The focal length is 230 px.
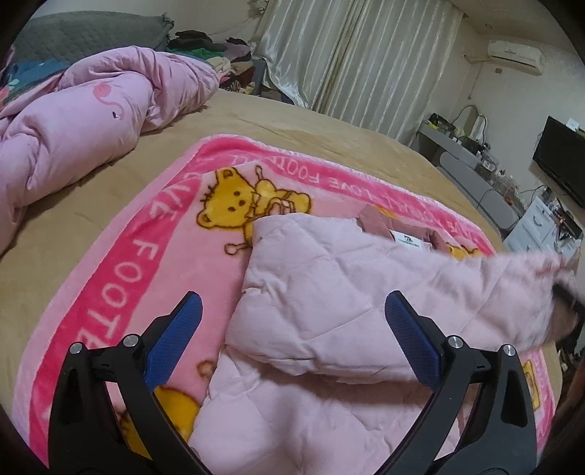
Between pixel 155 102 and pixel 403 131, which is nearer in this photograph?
pixel 155 102

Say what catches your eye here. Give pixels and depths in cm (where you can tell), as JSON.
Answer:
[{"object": "blanket", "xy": [121, 270], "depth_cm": 23.3}, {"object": "bunched quilt", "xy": [84, 121]}]

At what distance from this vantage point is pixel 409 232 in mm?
444

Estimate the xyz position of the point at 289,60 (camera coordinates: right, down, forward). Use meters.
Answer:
(-0.035, -1.851, 1.904)

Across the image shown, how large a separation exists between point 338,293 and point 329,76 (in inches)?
99.56

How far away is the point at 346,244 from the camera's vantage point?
27.1 centimetres

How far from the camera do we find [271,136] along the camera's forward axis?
75.0 centimetres

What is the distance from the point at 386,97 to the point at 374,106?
198 millimetres

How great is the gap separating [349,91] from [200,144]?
230.3 centimetres

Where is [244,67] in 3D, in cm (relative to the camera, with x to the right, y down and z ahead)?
(-44.0, -153.5, 164.2)

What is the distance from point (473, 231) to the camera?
60.6cm

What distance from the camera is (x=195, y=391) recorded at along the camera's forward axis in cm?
16.3

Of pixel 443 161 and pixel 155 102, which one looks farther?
pixel 443 161

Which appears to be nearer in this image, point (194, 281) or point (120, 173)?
point (194, 281)

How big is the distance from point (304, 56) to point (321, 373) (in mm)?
2615

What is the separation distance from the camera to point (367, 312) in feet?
0.668

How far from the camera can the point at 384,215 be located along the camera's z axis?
0.457 meters

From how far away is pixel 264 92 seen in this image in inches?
78.05
